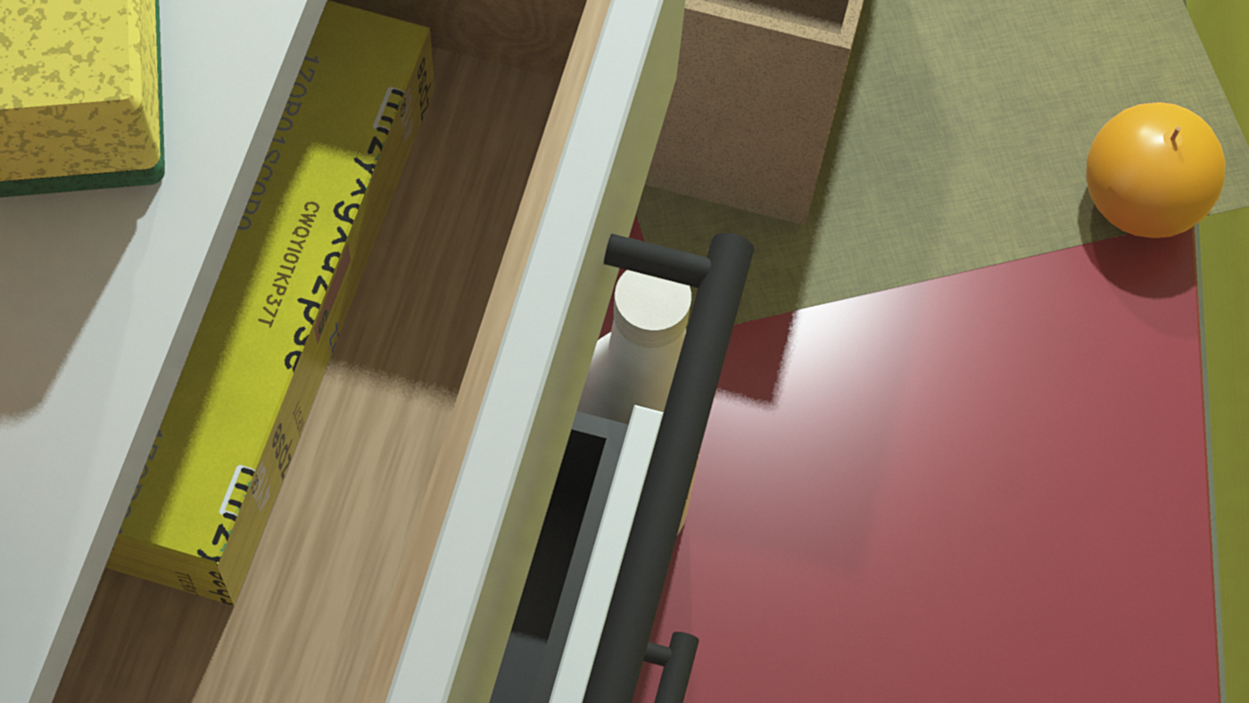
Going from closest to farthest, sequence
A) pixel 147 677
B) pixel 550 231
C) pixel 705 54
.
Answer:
pixel 550 231 < pixel 147 677 < pixel 705 54

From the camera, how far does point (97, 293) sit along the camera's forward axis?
440mm

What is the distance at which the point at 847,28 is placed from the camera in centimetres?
94.5

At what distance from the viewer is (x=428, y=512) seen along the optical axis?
1.504ft

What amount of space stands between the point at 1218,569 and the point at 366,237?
1.39 m

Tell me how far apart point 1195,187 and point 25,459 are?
2.480 ft

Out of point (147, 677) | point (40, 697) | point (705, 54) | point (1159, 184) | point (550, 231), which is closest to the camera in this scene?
point (40, 697)

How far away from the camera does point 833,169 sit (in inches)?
43.70

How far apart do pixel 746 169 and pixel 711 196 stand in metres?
0.04

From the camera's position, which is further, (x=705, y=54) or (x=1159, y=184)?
(x=1159, y=184)

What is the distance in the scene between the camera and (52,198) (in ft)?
1.47

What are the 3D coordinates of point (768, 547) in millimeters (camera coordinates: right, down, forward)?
(71, 96, 1020)

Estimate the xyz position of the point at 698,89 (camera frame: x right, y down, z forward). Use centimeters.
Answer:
(3.6, -12.7, 100.4)

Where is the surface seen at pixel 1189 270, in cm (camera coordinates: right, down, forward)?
(29.8, -4.3, 109.4)

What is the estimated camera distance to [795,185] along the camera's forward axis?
1.06 meters

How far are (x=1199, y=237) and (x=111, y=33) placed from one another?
163.2cm

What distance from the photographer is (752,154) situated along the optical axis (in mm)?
1045

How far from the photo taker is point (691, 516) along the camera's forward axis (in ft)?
3.36

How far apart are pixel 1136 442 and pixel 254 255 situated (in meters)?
0.64

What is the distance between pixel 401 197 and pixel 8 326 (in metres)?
0.16

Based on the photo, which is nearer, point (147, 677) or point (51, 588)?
point (51, 588)

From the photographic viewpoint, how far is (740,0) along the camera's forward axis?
45.22 inches
